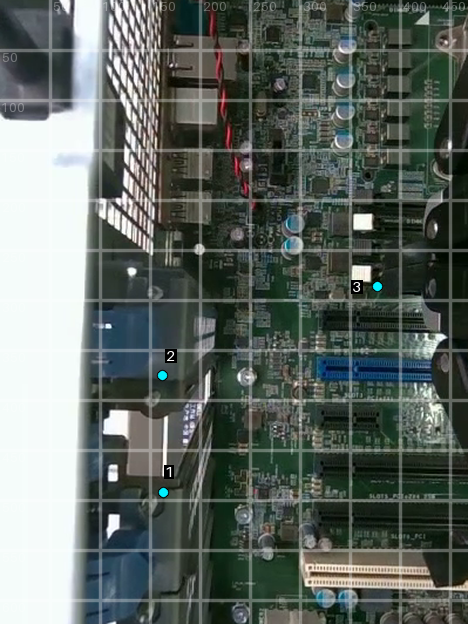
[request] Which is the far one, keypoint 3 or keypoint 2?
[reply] Keypoint 3 is further.
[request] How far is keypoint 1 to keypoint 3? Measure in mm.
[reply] ~139 millimeters
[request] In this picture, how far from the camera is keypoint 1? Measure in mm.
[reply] 89 millimeters.
